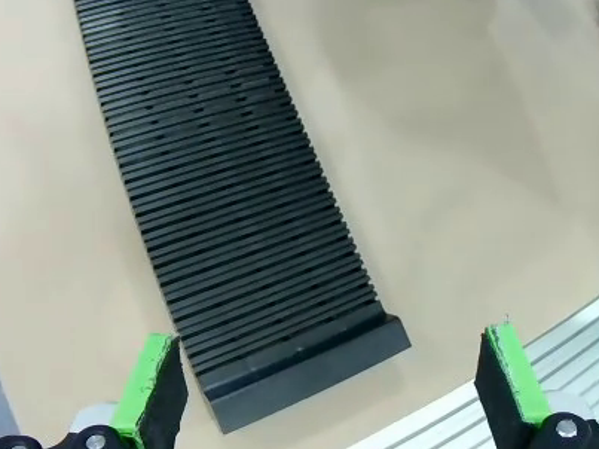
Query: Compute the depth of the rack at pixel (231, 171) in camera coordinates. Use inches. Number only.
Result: 18.9
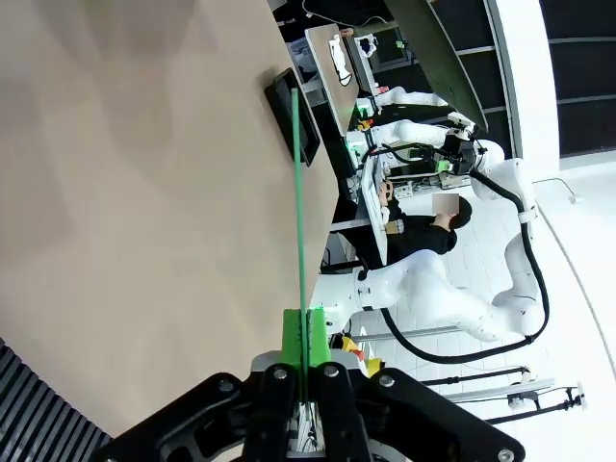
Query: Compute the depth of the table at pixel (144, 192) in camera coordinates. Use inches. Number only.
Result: 12.4
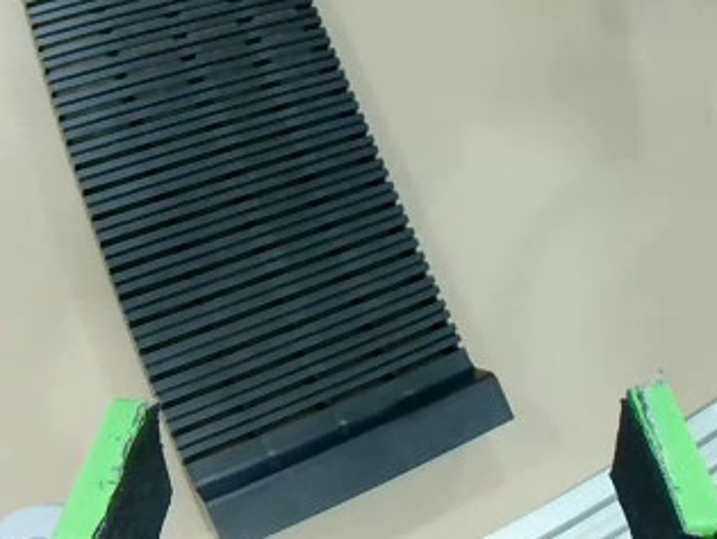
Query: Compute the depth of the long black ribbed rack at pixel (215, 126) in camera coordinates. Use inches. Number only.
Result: 18.8
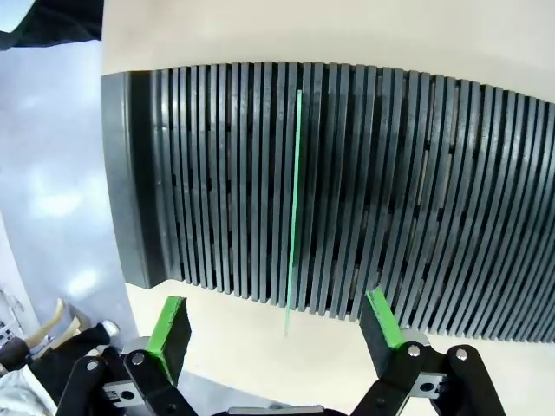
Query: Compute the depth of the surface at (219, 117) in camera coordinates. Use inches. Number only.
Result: 7.9
